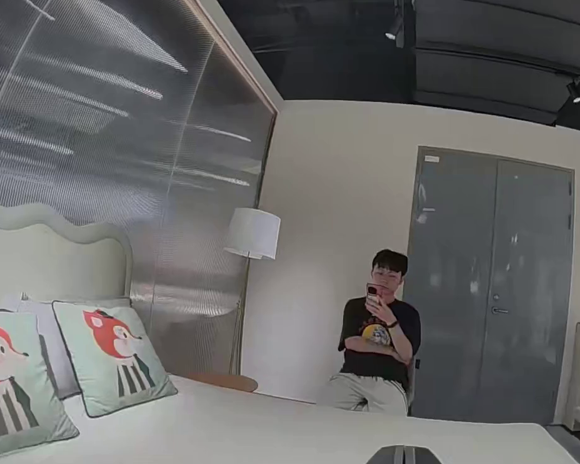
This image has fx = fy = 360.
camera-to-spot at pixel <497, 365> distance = 2.35 metres
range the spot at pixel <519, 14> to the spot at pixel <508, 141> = 1.32 metres
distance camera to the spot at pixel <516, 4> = 1.59 metres
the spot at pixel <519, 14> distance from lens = 1.65 metres
